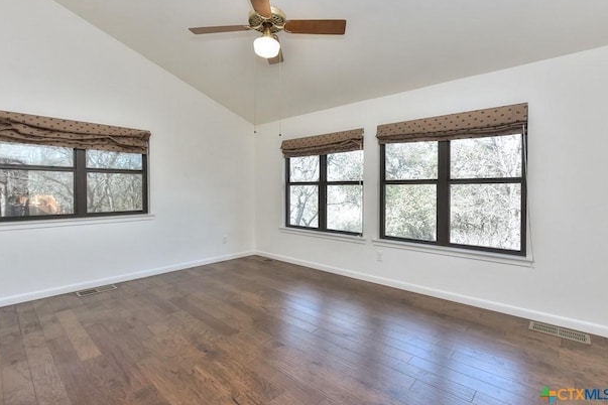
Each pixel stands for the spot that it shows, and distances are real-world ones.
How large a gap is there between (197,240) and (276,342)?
286 centimetres

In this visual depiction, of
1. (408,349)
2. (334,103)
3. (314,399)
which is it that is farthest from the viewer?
(334,103)

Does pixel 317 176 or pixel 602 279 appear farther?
pixel 317 176

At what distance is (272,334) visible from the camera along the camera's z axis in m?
2.56

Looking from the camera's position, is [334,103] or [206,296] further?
[334,103]

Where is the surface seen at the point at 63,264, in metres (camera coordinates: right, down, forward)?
(-2.95, 0.76, 3.50)

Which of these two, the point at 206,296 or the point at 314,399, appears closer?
the point at 314,399

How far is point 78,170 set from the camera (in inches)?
142

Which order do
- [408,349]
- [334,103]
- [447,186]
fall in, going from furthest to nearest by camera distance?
[334,103] > [447,186] > [408,349]

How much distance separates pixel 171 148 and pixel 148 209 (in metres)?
0.99

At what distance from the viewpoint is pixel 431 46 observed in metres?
2.88

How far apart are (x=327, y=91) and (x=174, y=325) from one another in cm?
337

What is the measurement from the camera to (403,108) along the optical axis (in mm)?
3653

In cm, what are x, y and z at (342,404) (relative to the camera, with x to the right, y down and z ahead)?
(23, 121, 172)

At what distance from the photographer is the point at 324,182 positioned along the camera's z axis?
461 cm

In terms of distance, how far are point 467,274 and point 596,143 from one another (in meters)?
1.66

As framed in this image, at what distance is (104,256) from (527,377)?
182 inches

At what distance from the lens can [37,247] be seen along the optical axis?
10.9 ft

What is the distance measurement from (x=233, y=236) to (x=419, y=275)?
325cm

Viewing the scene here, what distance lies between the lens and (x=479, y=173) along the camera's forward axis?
3.15 meters

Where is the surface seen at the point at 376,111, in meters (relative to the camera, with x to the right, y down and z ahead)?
(0.98, -1.24, 3.90)

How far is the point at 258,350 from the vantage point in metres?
2.31

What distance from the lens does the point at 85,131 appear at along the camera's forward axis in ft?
11.7
